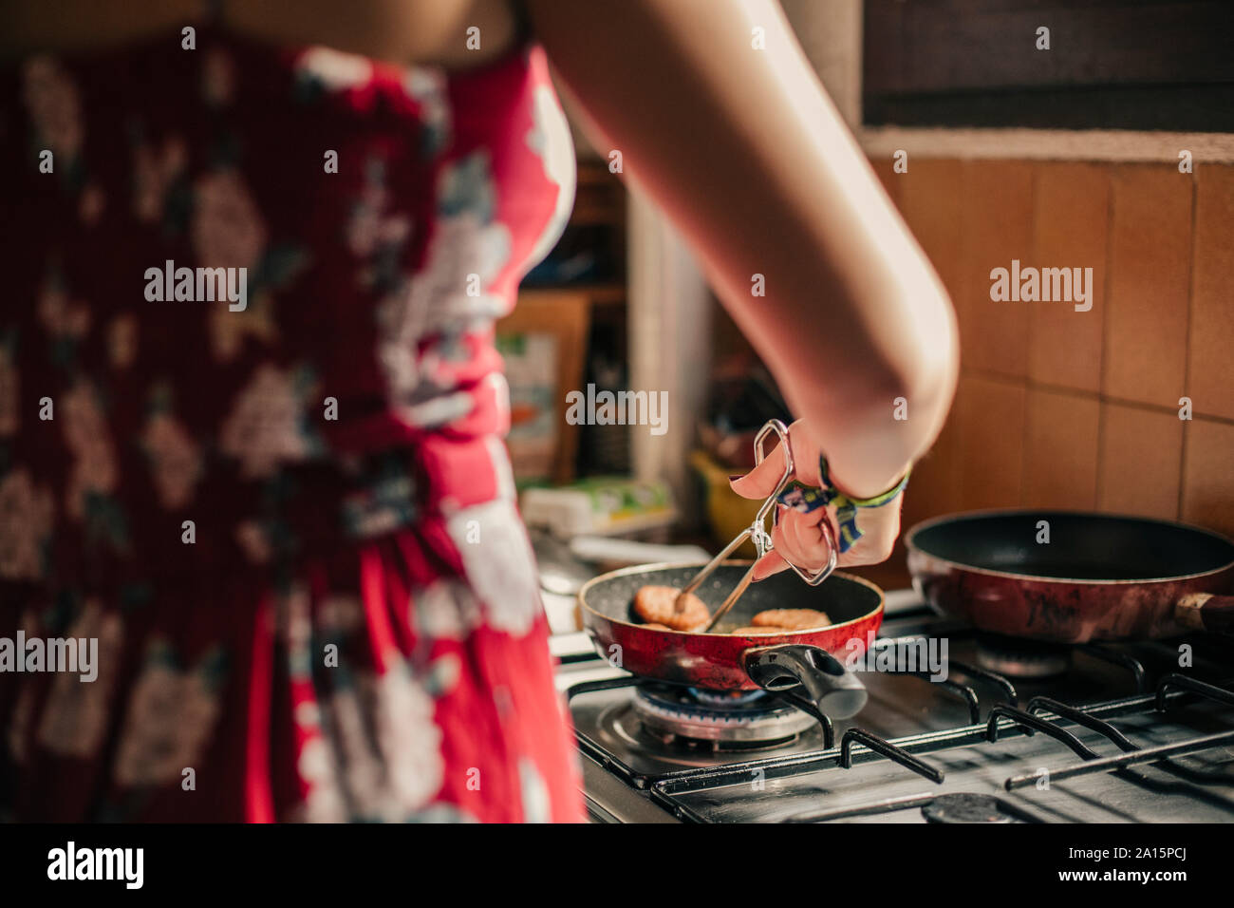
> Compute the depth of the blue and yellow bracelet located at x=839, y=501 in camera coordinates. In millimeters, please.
Roughly 1159 mm
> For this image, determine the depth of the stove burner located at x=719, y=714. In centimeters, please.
Roughly 149 cm
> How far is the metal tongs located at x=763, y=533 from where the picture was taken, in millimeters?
Roughly 1398 mm
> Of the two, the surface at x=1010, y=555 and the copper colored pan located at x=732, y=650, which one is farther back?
The surface at x=1010, y=555
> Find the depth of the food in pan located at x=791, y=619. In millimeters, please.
Roughly 1574 mm
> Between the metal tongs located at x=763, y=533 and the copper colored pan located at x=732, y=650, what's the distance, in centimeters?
Roughly 10 cm
